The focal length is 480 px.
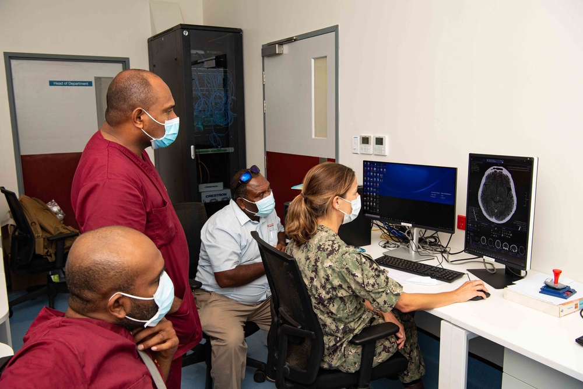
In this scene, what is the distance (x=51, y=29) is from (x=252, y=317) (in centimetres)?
337

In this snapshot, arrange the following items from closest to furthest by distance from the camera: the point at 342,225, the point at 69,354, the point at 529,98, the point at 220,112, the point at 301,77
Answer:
the point at 69,354
the point at 529,98
the point at 342,225
the point at 301,77
the point at 220,112

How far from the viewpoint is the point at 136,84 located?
1.63 metres

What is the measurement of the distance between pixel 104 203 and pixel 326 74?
7.05ft

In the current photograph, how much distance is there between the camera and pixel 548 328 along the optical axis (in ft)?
5.34

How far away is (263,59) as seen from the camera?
387 centimetres

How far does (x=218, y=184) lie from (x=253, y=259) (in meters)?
1.95

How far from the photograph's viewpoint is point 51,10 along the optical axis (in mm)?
4258

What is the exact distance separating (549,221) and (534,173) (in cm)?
37

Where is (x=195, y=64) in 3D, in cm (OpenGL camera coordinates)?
(-79, 108, -399)

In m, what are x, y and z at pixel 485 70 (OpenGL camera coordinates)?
(0.91, 0.59, -2.28)

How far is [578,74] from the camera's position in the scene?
6.32 ft

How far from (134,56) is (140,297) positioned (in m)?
4.02

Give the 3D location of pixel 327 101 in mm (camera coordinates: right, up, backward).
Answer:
(243, 632, -3268)

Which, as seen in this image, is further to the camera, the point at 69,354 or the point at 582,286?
the point at 582,286

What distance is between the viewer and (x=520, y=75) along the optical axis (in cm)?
214

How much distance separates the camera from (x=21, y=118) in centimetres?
430

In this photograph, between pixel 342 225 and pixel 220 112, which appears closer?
pixel 342 225

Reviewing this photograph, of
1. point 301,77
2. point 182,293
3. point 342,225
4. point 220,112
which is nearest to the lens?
point 182,293

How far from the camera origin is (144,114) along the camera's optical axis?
1.64 metres

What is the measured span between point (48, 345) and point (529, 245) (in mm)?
1699

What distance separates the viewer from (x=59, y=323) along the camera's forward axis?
1.05 m

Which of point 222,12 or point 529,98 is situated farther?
point 222,12
